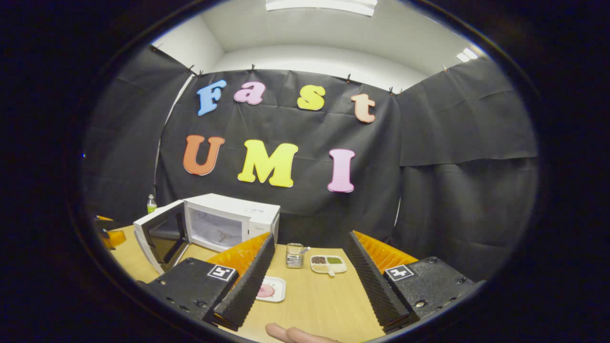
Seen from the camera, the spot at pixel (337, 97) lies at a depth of 106.9 cm.
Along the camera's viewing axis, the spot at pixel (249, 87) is 99.3 cm out.
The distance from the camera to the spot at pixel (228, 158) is 94.8 cm.
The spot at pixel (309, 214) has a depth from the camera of 97.5 cm.
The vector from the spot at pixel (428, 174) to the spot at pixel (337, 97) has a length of 92.8 cm.
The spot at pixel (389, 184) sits 99.2 cm from the camera.
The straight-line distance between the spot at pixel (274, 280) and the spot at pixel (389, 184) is 98.7 cm.
